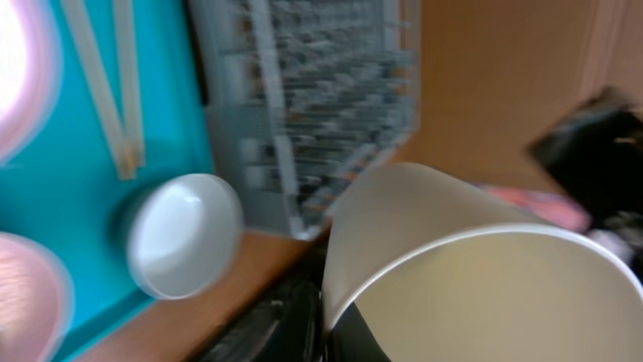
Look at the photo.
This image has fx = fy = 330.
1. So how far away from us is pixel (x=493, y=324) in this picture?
Approximately 12.8 cm.
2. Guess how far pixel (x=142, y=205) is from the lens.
Approximately 28.4 cm.
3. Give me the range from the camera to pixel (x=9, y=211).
Approximately 22.7 cm.
